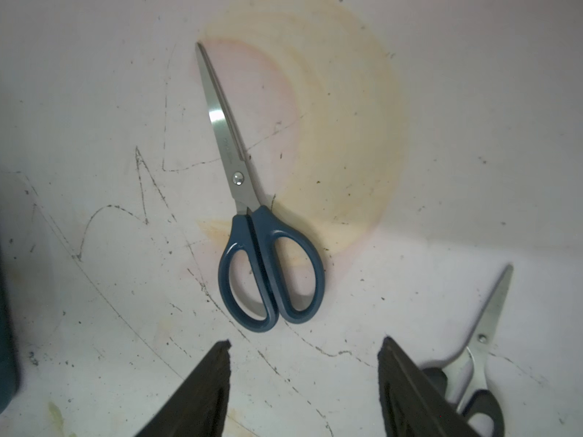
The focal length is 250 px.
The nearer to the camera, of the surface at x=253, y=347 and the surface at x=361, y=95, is the surface at x=361, y=95.
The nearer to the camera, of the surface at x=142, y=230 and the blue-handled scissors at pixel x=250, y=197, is the blue-handled scissors at pixel x=250, y=197.
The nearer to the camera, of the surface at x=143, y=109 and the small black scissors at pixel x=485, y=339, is the small black scissors at pixel x=485, y=339.
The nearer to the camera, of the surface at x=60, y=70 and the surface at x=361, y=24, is the surface at x=361, y=24.
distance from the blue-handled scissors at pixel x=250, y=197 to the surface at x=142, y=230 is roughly 88mm
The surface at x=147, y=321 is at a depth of 189mm.
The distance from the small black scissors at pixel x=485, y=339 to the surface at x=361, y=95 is 141mm.
